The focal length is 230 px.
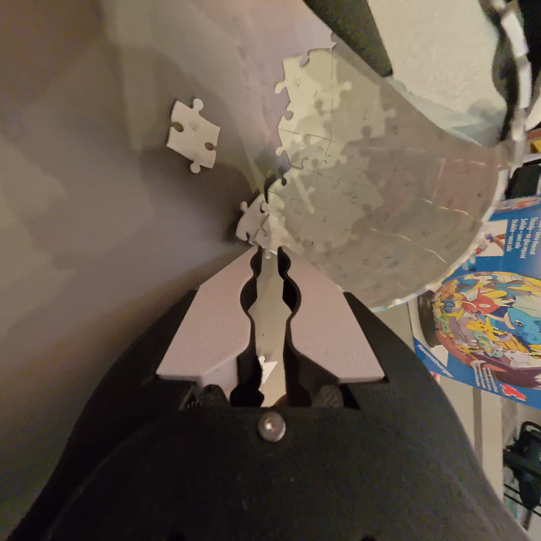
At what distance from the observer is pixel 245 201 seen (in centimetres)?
15.7

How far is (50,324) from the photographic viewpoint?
0.104 meters

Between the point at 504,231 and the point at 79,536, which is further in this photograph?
the point at 504,231

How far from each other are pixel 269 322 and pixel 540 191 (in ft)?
6.649

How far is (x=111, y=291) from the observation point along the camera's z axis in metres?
0.116

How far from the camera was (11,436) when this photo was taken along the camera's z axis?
98 mm

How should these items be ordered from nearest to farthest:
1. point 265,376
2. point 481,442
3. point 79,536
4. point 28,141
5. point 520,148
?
point 79,536
point 520,148
point 28,141
point 265,376
point 481,442

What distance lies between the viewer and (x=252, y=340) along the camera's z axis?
75mm

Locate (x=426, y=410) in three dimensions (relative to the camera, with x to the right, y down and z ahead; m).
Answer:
(0.039, 0.035, 0.056)

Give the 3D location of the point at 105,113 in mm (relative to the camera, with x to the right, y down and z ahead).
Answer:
(-82, -78, 113)

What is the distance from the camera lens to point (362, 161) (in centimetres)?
15.4

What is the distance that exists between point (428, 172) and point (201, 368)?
152mm

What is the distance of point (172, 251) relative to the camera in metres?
0.132

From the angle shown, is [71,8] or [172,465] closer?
[172,465]

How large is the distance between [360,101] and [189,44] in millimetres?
106

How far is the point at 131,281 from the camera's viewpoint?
0.121 metres

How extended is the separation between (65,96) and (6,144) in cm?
3.3

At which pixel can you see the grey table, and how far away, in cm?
[88,234], 11.1 cm
